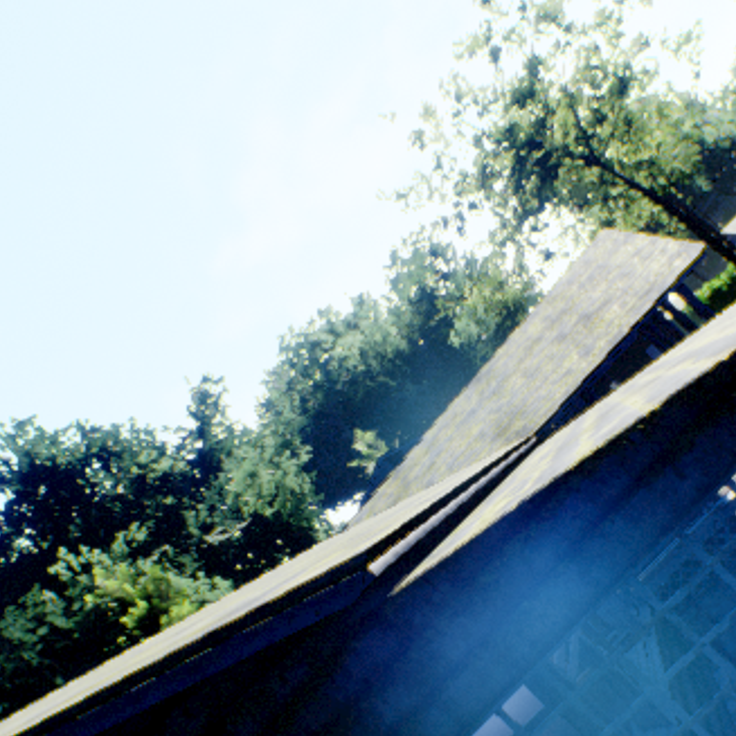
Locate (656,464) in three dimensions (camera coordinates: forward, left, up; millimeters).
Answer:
(3098, -1307, -425)

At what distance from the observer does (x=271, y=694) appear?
144 inches

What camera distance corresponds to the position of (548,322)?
16.8m

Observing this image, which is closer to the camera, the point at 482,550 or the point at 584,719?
the point at 482,550

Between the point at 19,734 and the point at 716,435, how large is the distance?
13.1ft

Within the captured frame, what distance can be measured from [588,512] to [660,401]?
598mm

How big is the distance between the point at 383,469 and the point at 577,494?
118ft

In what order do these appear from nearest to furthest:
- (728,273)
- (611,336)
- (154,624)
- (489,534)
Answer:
(489,534), (611,336), (154,624), (728,273)

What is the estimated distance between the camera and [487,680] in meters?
3.30

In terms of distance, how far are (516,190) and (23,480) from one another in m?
35.3

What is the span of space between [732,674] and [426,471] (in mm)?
13596

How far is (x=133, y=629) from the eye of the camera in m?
34.0

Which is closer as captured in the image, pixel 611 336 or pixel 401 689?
pixel 401 689

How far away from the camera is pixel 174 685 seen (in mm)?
3798

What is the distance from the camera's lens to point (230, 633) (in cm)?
361

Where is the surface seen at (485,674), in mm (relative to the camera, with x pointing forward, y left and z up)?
(3309, -568, -1495)

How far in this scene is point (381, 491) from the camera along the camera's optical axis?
19243mm

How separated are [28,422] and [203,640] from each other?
158ft

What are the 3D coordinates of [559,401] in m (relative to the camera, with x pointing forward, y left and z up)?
(12.93, -3.51, -0.60)

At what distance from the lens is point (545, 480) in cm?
342

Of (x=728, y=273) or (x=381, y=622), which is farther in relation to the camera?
(x=728, y=273)

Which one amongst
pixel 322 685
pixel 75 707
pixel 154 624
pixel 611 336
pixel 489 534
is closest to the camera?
pixel 489 534

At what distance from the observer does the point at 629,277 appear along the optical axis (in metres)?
14.2
